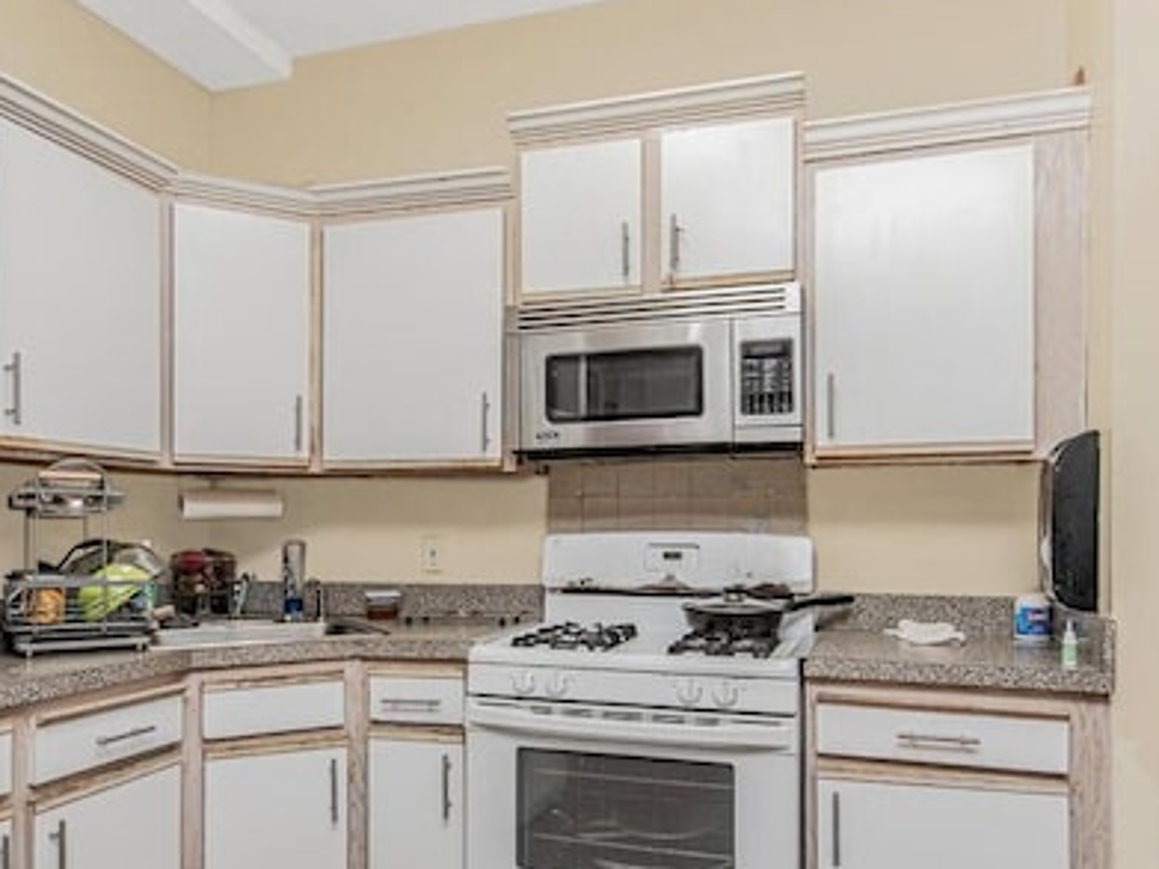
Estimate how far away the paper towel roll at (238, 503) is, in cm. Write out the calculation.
Opposite edges: (179, 505), (285, 505)
Real size ≈ 33.9 cm
Size in pixels = 285 − 179 = 106 px
Focal length ≈ 1040 px
Depth = focal length × real size / size in pixels = 1040 × 33.9 / 106 = 332.6 cm
